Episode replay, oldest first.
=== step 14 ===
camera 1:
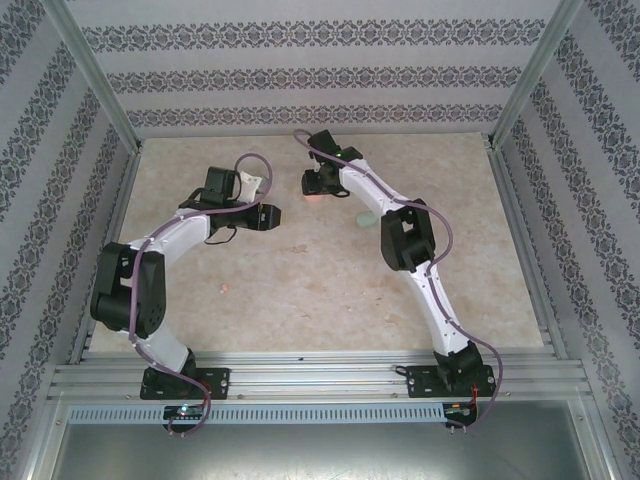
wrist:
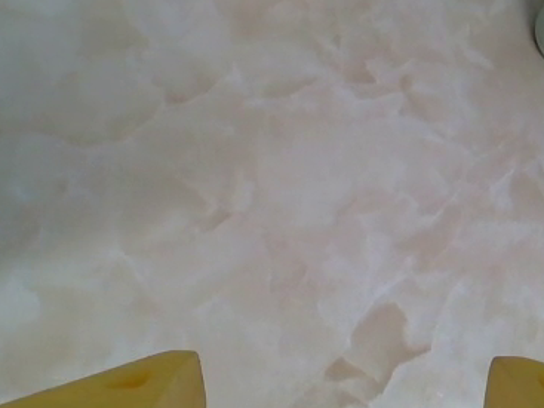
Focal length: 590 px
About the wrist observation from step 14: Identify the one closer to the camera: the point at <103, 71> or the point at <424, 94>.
The point at <103, 71>.
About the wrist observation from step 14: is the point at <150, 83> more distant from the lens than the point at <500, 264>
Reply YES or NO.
NO.
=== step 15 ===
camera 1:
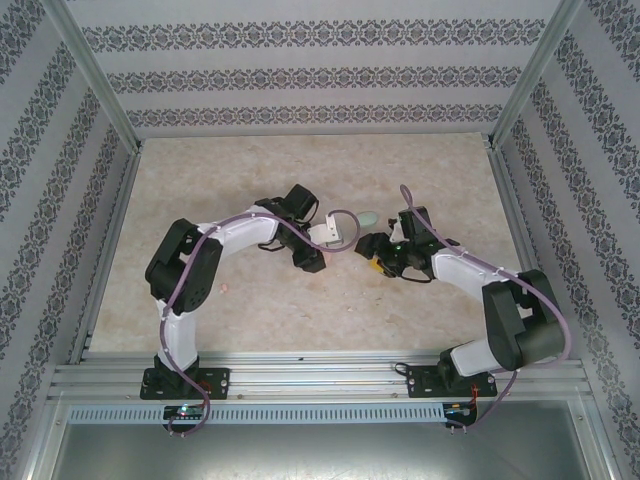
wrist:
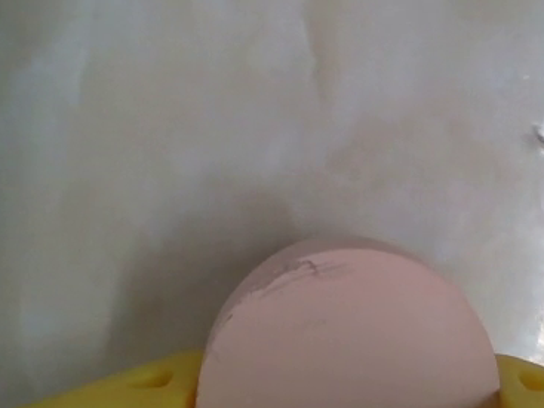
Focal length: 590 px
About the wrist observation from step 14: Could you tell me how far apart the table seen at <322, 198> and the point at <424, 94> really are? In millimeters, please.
71 millimeters.
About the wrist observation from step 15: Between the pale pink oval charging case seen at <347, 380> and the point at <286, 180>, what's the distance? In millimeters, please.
40 millimeters.
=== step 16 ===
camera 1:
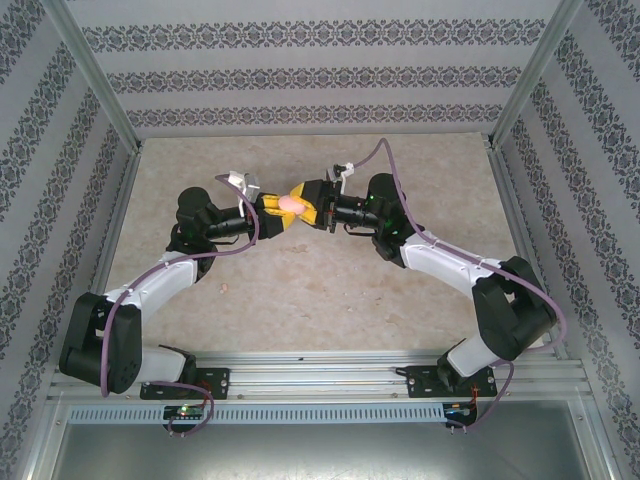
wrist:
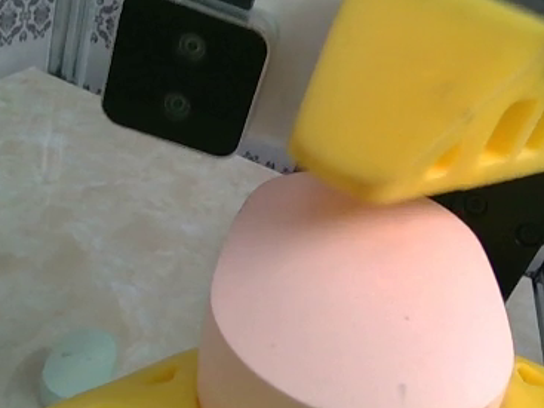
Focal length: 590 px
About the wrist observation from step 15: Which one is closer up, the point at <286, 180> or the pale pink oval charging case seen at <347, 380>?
The pale pink oval charging case seen at <347, 380>.
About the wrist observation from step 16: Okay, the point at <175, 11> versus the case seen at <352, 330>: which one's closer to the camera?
The case seen at <352, 330>.
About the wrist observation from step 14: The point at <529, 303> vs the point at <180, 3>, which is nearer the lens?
The point at <180, 3>.
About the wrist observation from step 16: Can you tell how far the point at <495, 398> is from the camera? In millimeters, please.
64 millimeters.
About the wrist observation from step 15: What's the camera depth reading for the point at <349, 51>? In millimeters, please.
100 millimeters.
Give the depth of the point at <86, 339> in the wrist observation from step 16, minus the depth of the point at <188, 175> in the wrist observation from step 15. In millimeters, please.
314 millimeters.
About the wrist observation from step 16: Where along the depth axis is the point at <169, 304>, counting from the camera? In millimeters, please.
501 millimeters.
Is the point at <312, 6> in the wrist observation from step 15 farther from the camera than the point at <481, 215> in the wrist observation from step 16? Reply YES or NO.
NO.
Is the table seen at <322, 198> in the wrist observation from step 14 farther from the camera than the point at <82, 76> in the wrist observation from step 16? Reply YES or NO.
NO.
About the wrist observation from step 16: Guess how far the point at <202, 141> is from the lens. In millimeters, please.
164 millimeters.
